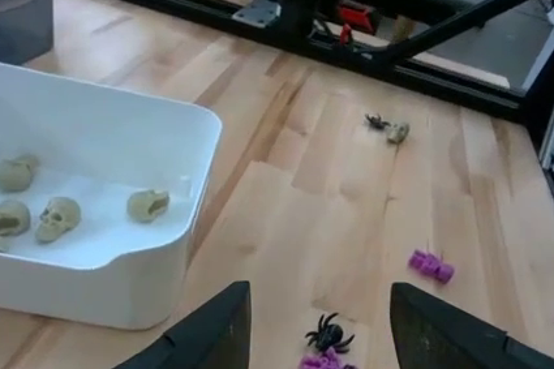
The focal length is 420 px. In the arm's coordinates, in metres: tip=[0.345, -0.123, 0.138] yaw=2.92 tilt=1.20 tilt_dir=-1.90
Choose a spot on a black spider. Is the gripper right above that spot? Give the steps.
Black spider: pixel (329, 334)
Where the gripper would land: below the picture
Error right in the picture ~ 0.053 m
Error up in the picture ~ 0.086 m
Picture right, in the arm's axes = (cos(yaw), sin(yaw)) = (cos(2.92), sin(2.92)) = (-0.976, 0.220)
Picture up, in the arm's axes = (-sin(yaw), cos(yaw)) = (-0.220, -0.976)
Move = error right * picture right + error up * picture up = 0.053 * (-0.976, 0.220) + 0.086 * (-0.220, -0.976) = (-0.071, -0.072) m
Target = tip + move = (0.345, -0.123) + (-0.071, -0.072) = (0.274, -0.195) m
Distance to move = sqrt((-0.071)**2 + (-0.072)**2) = 0.101 m
Lined up (within 0.02 m)? 0.101 >= 0.02, so no
